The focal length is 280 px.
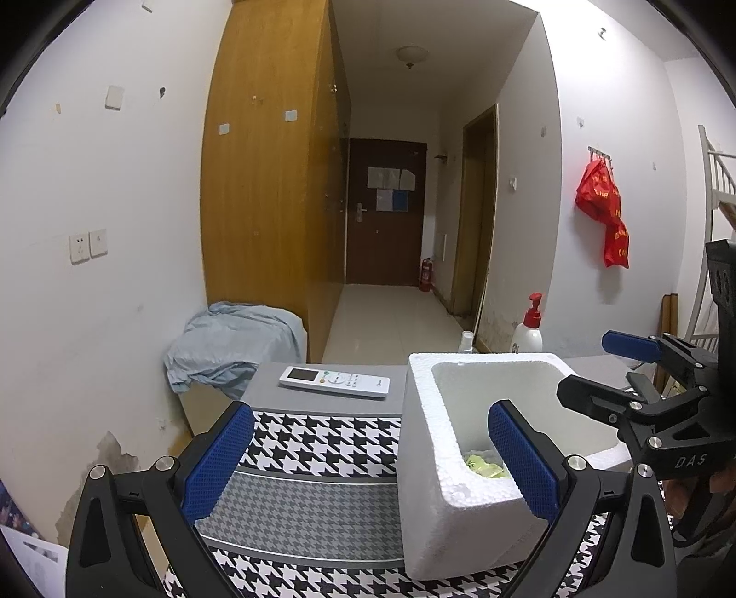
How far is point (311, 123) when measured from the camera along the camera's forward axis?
3.581ft

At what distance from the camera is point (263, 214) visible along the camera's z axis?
1.246 metres

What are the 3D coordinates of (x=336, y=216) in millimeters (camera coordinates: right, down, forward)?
(-321, -995, 2594)

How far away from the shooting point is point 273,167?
1159mm

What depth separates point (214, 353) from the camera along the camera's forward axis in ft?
3.357

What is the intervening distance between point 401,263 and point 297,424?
3680mm

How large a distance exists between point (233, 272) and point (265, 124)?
0.782 metres

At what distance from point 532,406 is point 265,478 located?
33.0cm

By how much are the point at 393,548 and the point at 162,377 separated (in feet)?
3.946

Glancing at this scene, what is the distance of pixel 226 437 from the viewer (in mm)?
85

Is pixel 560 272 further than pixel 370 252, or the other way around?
pixel 370 252

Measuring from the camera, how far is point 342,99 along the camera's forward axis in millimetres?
2129

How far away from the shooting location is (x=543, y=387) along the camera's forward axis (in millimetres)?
264

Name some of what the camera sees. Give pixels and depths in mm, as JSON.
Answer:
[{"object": "houndstooth cloth", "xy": [313, 442], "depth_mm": 364}]

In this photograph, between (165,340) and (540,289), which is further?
(540,289)

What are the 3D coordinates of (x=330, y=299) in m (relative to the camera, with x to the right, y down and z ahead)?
(-0.344, -0.179, 2.410)

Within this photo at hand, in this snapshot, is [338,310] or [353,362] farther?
[338,310]

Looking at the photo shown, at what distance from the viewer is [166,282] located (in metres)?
1.009
